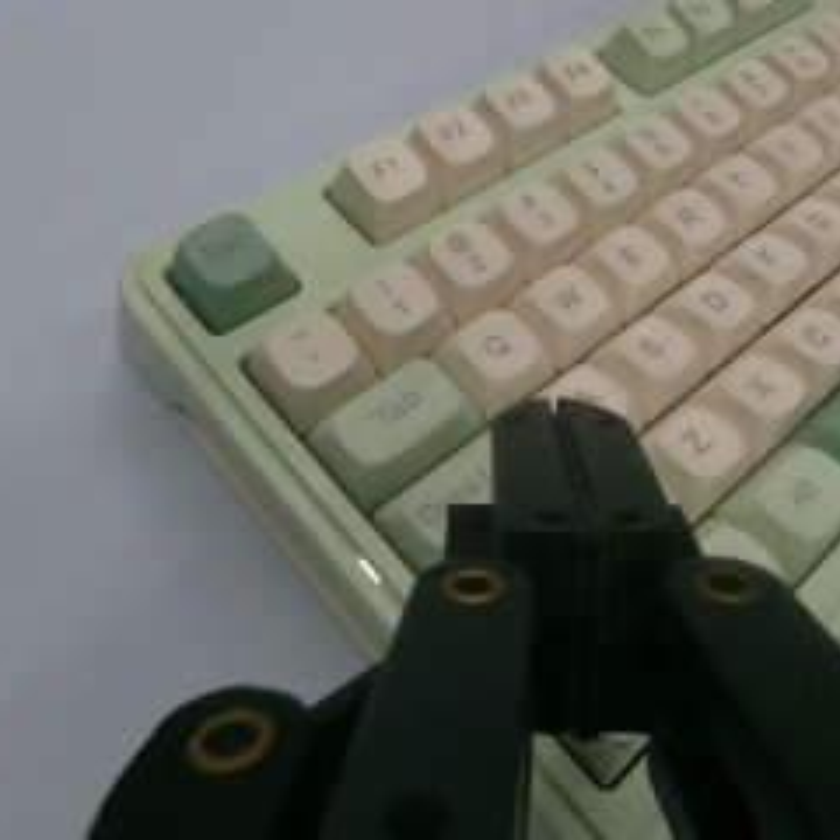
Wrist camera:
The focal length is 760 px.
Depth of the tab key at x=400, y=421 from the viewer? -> Approximately 13.1 cm
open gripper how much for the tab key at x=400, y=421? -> Approximately 1.7 cm
